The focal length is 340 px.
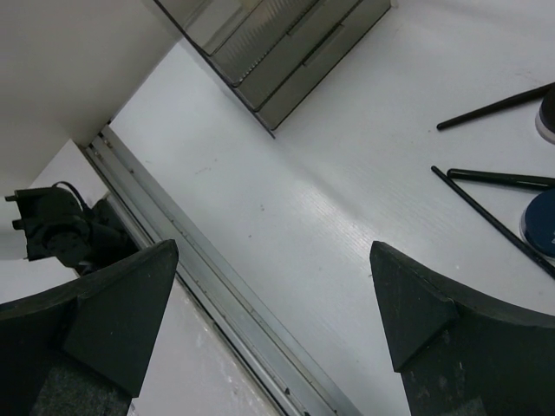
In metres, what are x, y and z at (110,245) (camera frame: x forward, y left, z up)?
(0.491, 0.254, -0.058)

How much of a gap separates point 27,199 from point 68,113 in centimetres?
31.8

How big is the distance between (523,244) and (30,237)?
0.522 m

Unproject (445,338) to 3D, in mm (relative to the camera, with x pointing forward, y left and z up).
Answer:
(80, -38, -32)

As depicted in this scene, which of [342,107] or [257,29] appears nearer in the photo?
[257,29]

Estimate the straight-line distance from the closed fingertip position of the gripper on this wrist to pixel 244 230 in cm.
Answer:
30.4

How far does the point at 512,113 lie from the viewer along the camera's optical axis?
362mm

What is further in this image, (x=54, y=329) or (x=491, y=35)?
(x=491, y=35)

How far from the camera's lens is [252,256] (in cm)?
43.2

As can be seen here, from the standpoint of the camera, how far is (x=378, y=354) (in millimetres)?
338

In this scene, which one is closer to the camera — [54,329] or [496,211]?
[54,329]

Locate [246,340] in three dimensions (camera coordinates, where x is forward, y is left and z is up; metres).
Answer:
(0.403, 0.046, -0.160)

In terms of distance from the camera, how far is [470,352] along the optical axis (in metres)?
0.069

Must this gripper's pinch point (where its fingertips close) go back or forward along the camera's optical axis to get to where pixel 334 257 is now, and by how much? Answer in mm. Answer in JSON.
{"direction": "forward", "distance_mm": 240}

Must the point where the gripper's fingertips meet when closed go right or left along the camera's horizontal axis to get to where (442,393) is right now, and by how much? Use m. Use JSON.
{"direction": "right", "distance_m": 0.044}

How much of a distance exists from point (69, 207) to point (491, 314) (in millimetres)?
481

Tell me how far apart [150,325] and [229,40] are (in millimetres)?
309

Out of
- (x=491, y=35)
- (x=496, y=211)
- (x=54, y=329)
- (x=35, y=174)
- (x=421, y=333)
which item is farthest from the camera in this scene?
(x=35, y=174)

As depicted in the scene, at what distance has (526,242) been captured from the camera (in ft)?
1.035

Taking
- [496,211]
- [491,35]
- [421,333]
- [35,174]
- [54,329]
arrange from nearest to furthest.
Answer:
[54,329] → [421,333] → [496,211] → [491,35] → [35,174]

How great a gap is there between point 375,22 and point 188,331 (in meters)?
0.482

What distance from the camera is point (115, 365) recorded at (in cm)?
9.8

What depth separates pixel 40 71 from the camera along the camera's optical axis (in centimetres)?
58.2

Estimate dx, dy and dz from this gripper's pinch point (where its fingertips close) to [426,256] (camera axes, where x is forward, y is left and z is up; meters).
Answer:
(0.201, -0.151, -0.034)

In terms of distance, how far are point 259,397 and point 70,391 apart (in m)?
0.330

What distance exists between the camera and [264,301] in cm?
40.6

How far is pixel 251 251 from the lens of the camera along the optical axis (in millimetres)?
435
